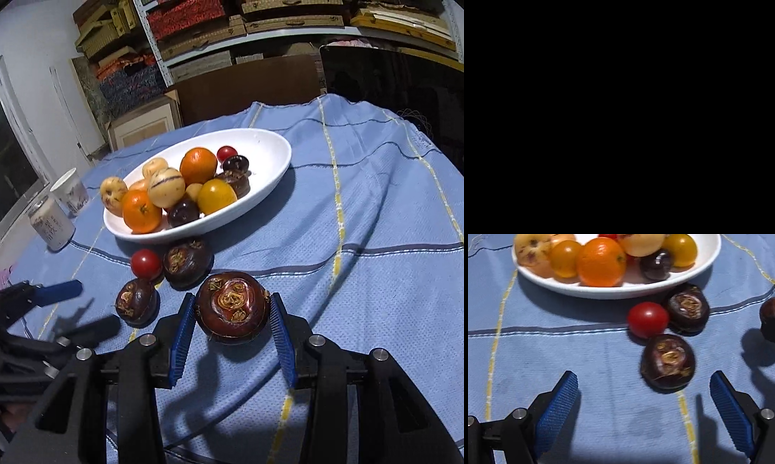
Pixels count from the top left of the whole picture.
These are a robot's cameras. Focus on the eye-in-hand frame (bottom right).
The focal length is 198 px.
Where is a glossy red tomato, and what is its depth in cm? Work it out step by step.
Location: (648, 319)
Opposite edges: (628, 327), (667, 311)
Apparent size = √((667 − 628)² + (327 − 311)²) = 42 px
Physical size ≈ 3.2 cm
Distance from the camera = focal length × physical size / apparent size = 198 × 3.2 / 42 = 15.1 cm
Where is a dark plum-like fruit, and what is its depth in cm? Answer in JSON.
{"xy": [655, 265], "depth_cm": 17.3}
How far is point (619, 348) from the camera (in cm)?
15.7
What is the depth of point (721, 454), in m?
0.111
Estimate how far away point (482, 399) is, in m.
0.116
